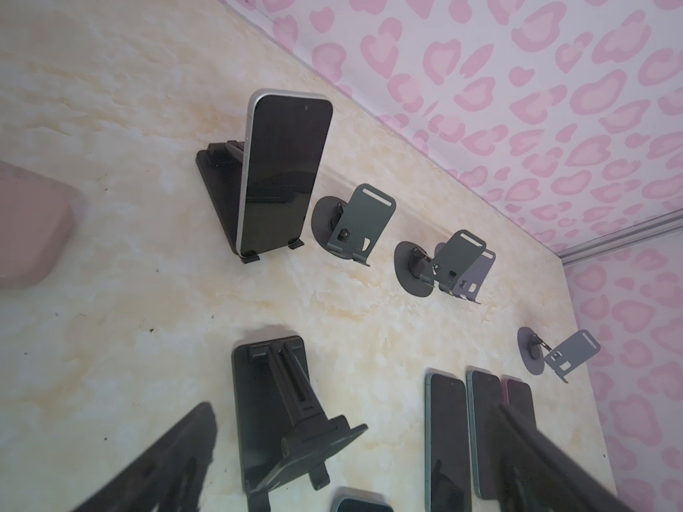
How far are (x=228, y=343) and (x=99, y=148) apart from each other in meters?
0.204

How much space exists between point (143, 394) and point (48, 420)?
0.052 meters

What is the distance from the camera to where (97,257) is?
24.0 cm

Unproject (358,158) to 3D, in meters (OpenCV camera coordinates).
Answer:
(0.027, -0.146, 0.456)

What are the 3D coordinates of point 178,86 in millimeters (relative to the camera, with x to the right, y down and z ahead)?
(-184, -180, 330)

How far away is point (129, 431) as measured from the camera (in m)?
0.216

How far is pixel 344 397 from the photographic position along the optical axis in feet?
1.021

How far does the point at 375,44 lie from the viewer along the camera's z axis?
455 mm

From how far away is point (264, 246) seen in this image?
295 millimetres

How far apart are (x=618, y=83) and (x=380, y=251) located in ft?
1.521

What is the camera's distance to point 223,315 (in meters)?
0.275

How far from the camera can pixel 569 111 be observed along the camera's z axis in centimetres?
49.0

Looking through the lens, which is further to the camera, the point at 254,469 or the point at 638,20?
the point at 638,20

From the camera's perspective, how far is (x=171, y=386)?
0.237 meters

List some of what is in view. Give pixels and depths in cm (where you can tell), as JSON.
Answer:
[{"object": "empty black stand", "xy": [279, 412]}, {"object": "black phone stand", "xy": [217, 191], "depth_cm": 30.6}]

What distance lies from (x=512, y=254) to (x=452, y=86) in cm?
36.2

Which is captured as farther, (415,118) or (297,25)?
(415,118)

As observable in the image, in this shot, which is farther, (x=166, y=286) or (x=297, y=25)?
(x=297, y=25)
